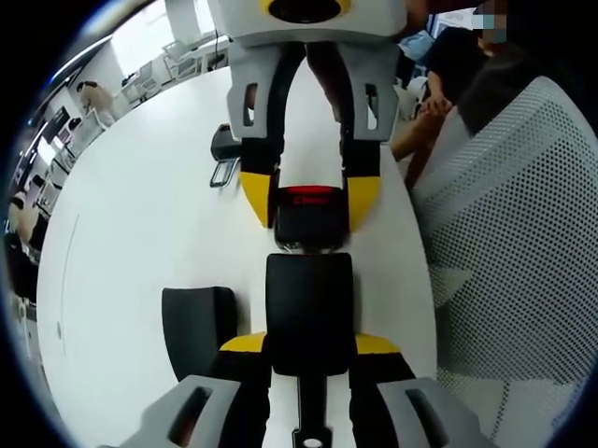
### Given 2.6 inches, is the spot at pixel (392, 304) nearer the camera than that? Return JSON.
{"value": false}

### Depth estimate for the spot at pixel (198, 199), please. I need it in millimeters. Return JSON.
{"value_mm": 174}

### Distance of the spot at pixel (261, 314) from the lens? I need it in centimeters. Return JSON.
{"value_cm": 13.5}

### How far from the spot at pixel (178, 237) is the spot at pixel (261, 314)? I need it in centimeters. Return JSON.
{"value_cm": 10.6}

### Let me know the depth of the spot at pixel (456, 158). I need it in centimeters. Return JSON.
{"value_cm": 12.8}

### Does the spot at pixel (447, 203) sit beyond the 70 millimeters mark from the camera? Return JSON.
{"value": true}

